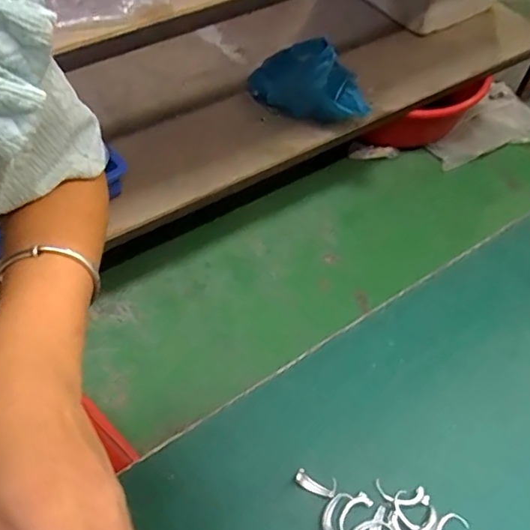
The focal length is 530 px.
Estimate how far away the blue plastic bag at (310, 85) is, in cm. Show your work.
Edges: (247, 80), (356, 81)
True span ~ 22.9 cm
Apparent span = sqrt((356 - 247)**2 + (81 - 80)**2) = 109 px
Depth = focal length * true span / apparent span = 530 * 22.9 / 109 = 111.3 cm
